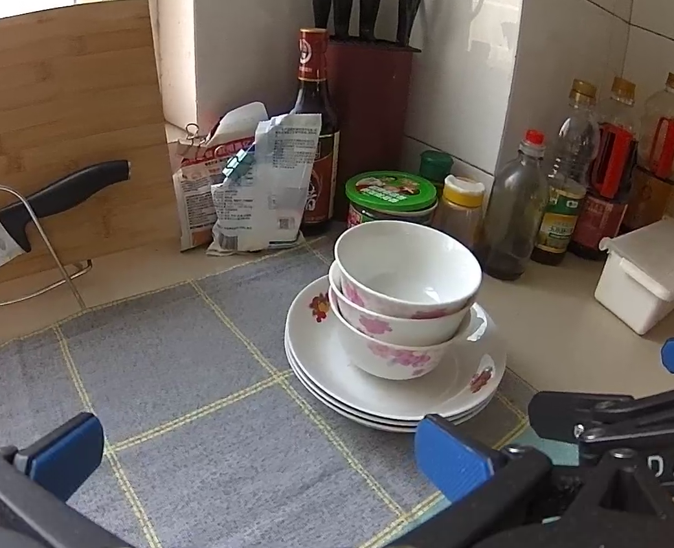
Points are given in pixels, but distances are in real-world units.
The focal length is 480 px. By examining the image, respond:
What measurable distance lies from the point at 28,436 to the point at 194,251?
0.290 m

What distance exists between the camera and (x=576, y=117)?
511 millimetres

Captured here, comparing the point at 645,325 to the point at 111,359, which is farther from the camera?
the point at 645,325

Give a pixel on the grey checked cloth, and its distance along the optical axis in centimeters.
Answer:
(188,379), 36.8 centimeters

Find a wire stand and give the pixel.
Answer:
(0, 238)

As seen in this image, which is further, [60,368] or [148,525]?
[60,368]

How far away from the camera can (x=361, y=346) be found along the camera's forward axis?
338 millimetres

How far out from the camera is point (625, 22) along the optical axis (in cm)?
61.2

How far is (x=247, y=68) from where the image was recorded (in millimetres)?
543

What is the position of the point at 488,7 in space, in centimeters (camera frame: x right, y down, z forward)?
(18.1, -29.9, 46.7)

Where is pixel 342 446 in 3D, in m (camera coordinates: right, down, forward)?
(0.006, 0.125, 0.336)

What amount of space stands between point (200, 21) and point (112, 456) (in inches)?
18.01

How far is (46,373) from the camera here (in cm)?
34.7

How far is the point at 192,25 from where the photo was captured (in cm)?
47.7

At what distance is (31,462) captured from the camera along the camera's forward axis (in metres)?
0.088

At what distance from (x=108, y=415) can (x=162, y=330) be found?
4.18 inches

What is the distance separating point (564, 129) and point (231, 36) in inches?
16.11

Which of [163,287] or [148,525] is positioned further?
[163,287]

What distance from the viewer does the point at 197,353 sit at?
1.293 feet
